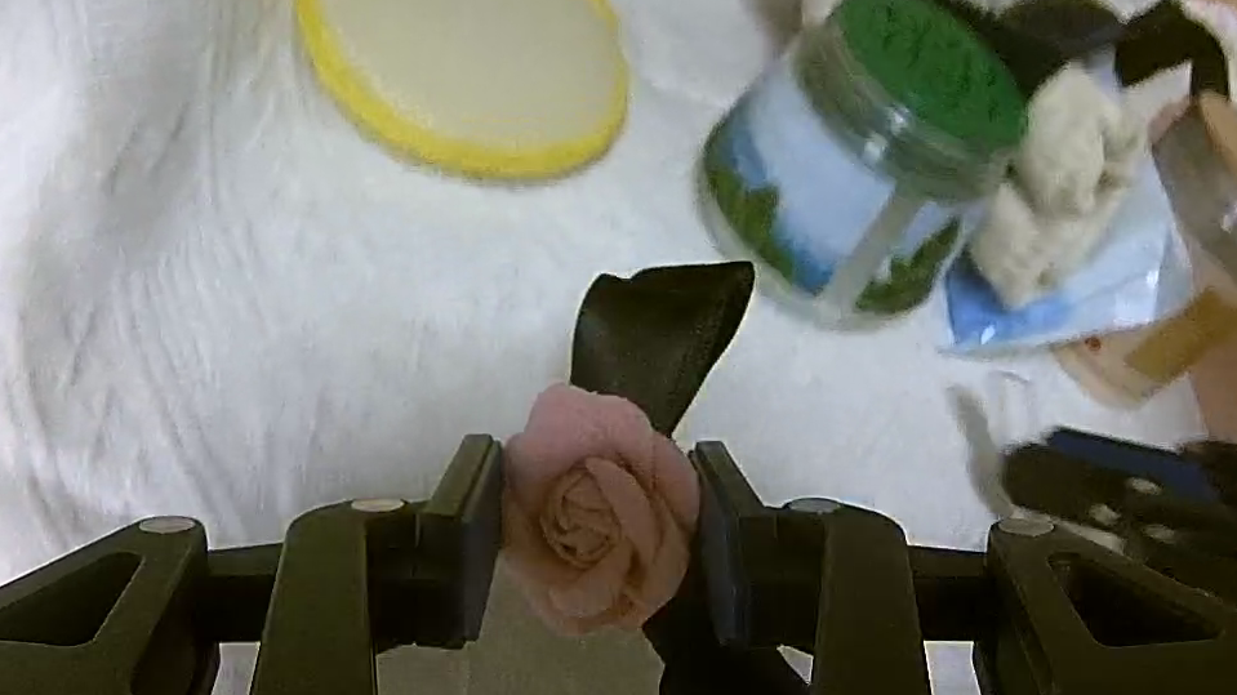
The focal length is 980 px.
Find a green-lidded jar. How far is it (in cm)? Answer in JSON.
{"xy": [846, 174], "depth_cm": 25.7}
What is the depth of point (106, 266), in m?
0.20
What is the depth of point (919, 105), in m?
0.25
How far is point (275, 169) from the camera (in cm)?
25.2
